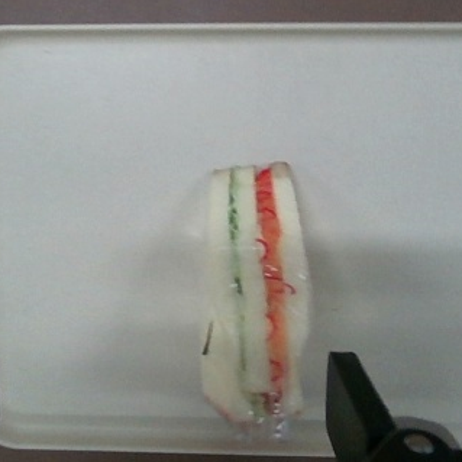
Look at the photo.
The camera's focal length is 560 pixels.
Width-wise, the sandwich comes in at 5.7 centimeters.
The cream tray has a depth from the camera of 34.7 centimeters.
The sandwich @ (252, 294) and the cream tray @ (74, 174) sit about 13.4 centimeters from each other.
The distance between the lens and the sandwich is 29.5 centimeters.
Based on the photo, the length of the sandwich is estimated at 14.2 centimeters.
